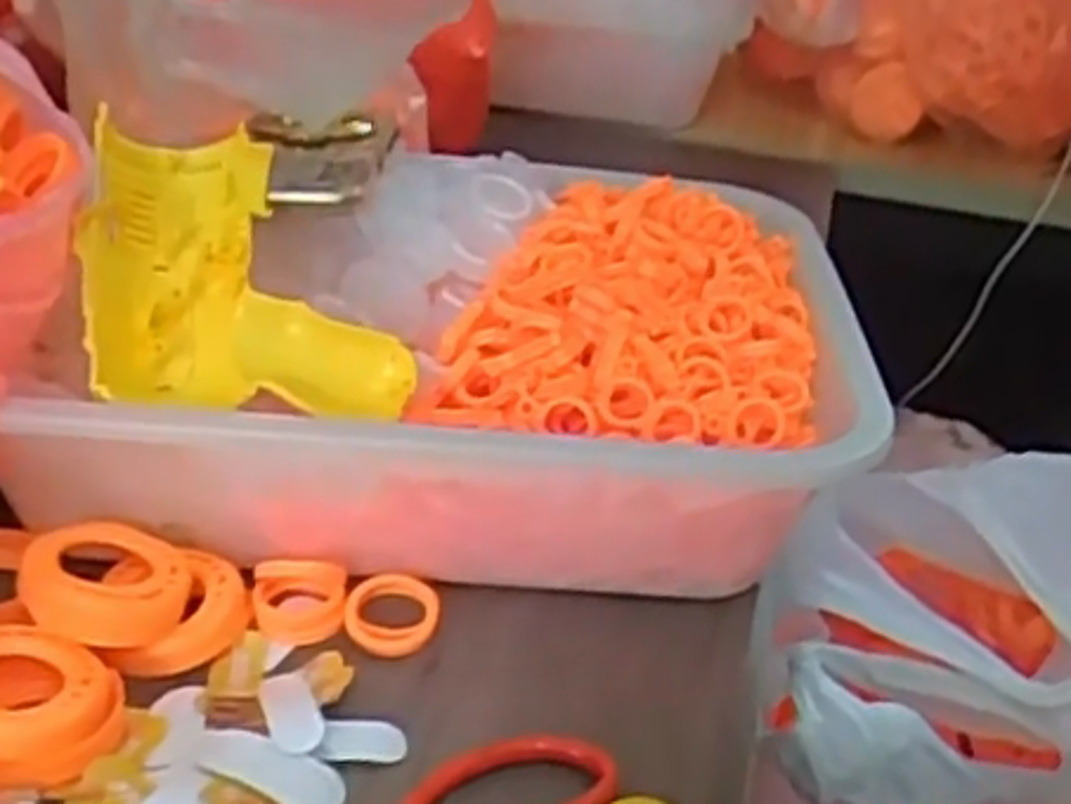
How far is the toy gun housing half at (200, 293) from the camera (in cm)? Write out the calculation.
Edge pixels: (83, 347), (409, 349)
Real span ≈ 13.1 cm
Span in the image = sqrt((409 - 83)^2 + (349 - 347)^2) = 326 px
Focal length ≈ 1380 px
Depth = focal length * real span / span in the image = 1380 * 13.1 / 326 = 55.5 cm
